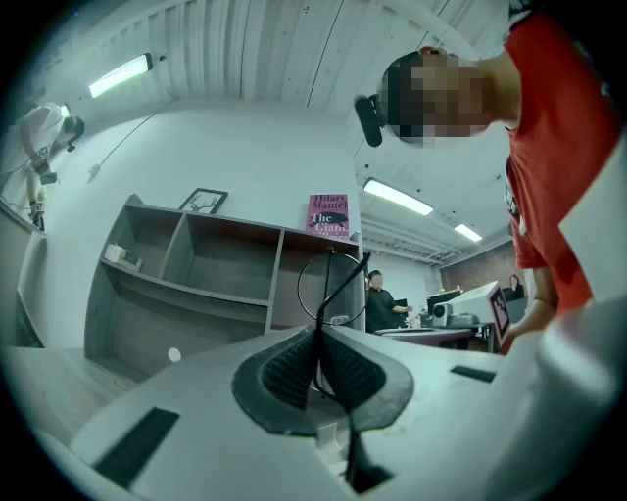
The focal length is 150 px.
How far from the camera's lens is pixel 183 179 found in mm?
539

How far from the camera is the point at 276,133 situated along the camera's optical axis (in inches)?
33.12

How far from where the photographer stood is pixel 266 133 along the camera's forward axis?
0.818 meters

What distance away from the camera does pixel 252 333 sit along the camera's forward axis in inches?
15.74

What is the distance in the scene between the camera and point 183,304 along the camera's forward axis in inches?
14.25

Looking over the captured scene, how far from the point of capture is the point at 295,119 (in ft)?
3.253

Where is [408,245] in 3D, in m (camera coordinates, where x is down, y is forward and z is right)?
(-0.149, 3.625, 2.532)

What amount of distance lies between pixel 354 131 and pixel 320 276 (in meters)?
1.787

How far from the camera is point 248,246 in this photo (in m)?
0.501

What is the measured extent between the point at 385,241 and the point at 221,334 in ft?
13.053

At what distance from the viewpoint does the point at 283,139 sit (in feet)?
2.717

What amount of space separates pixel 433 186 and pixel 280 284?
2704 millimetres

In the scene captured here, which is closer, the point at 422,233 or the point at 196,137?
the point at 196,137

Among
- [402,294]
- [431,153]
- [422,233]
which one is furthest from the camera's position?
[402,294]

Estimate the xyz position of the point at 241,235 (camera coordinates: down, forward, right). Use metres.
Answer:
(-0.051, 0.462, -0.244)

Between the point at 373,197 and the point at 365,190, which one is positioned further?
the point at 373,197

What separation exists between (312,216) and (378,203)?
7.713 feet

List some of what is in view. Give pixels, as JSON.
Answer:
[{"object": "round lens", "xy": [330, 286]}]
